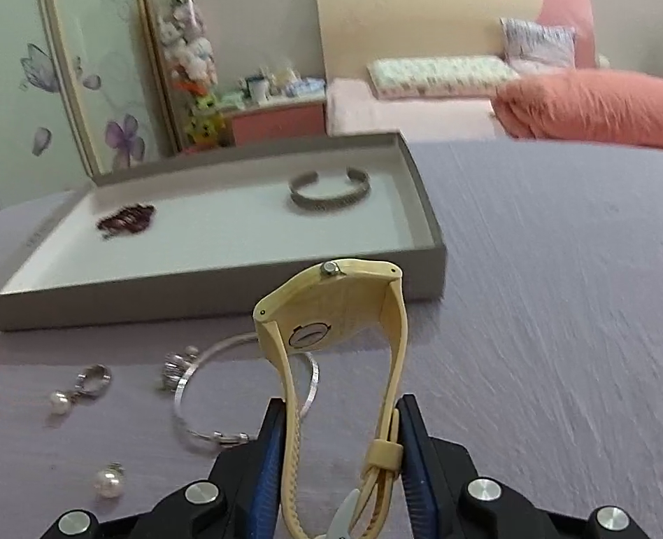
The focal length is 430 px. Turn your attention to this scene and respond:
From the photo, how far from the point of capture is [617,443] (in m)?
0.15

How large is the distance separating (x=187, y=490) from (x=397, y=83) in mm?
1828

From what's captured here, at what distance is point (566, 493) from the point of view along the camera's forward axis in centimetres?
13.4

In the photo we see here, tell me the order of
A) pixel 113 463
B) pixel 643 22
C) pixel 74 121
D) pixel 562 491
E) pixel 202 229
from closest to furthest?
pixel 562 491 → pixel 113 463 → pixel 202 229 → pixel 74 121 → pixel 643 22

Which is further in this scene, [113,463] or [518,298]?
[518,298]

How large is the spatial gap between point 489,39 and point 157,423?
2.31 meters

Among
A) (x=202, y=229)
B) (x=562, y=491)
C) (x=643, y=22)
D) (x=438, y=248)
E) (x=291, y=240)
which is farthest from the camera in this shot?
(x=643, y=22)

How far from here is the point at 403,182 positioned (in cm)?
35.7

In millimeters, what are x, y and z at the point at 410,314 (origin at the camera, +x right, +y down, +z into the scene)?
(43, 24, 231)

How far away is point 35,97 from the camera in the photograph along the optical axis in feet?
3.68

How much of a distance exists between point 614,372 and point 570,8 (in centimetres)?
243.9

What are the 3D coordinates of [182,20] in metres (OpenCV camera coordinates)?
(-0.719, -1.208, 1.746)

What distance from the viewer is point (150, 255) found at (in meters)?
0.32

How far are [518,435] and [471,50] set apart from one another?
2239 mm

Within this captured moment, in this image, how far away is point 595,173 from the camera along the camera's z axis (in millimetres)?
364

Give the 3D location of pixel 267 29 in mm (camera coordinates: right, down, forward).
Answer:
(-334, -1246, 1972)

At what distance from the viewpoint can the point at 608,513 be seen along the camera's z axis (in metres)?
0.06

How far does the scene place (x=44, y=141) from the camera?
118.9 cm

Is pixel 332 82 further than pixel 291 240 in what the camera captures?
Yes

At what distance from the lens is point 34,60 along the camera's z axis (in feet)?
3.58

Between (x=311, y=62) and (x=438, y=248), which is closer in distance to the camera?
(x=438, y=248)

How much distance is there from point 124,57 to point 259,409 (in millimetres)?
2070

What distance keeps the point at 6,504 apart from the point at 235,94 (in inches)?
85.14
